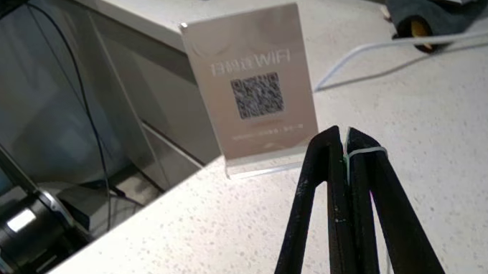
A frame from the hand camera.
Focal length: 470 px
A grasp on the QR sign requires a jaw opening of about 4.2 cm.
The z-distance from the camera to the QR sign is 40.9 cm.
